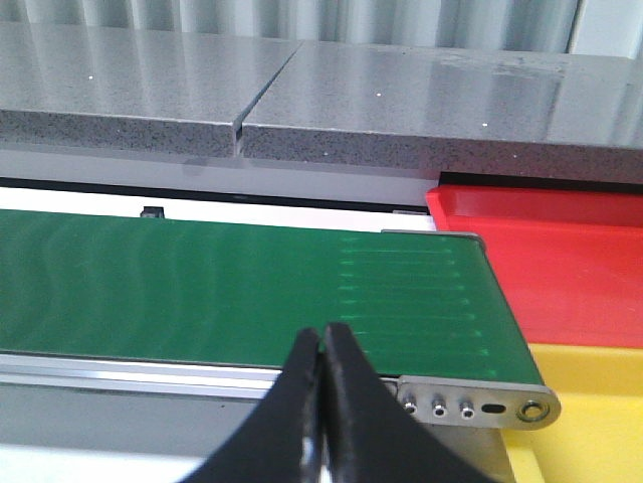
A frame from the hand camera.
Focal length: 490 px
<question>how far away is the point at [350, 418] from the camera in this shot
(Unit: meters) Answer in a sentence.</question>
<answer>Measured from the camera, the point at [350, 418] is 0.076m away.</answer>
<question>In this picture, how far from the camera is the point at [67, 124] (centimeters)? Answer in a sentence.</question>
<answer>The range from the camera to the point at [67, 124] is 52.8cm.</answer>
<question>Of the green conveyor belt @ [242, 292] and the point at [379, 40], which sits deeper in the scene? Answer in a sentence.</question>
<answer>Of the two, the green conveyor belt @ [242, 292] and the point at [379, 40], the farther is the point at [379, 40].</answer>
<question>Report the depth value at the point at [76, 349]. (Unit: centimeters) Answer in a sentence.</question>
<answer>Measured from the camera, the point at [76, 349] is 25.9cm away.</answer>
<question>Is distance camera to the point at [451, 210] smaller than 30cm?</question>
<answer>No.</answer>
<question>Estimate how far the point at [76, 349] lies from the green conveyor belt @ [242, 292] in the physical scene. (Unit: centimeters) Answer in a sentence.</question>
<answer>Between the green conveyor belt @ [242, 292] and the point at [76, 349], the distance is 9.5cm.</answer>
